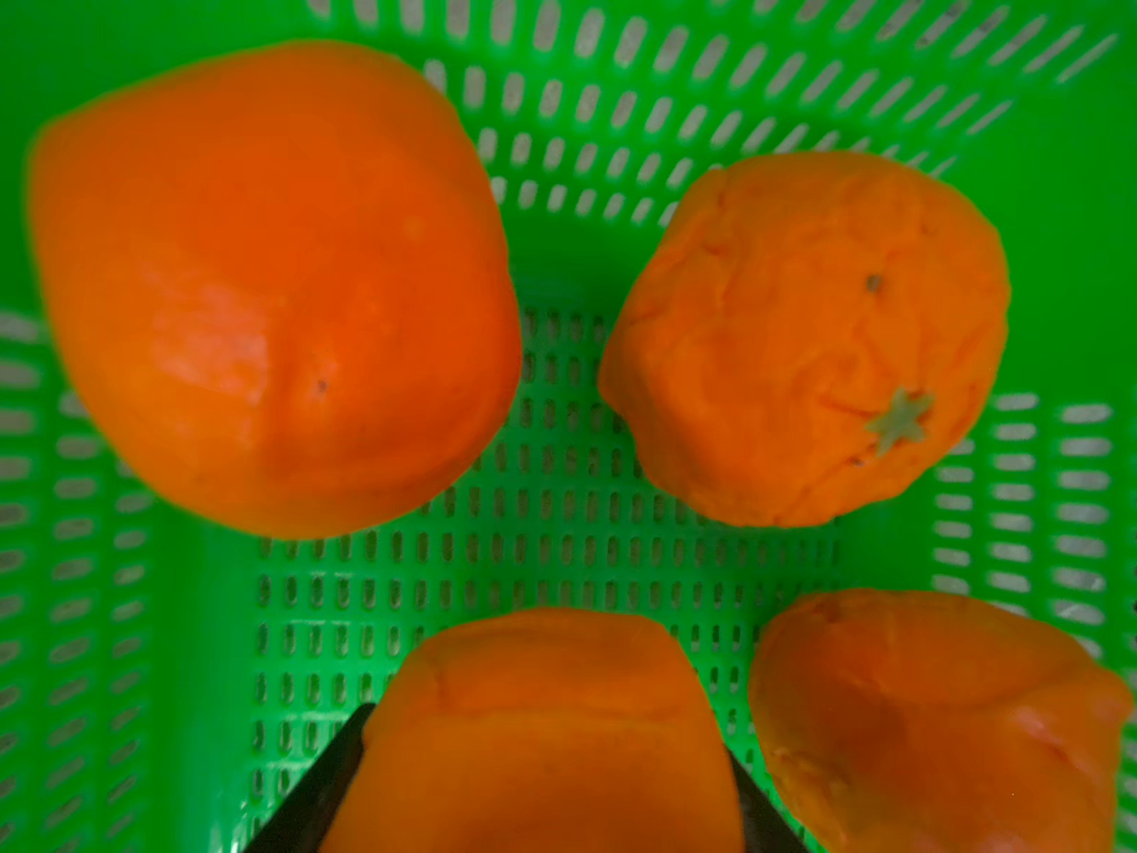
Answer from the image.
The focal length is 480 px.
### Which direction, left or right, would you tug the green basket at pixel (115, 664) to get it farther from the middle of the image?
Left.

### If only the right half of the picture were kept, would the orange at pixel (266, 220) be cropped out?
Yes.

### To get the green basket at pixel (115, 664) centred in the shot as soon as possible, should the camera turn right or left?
Left.

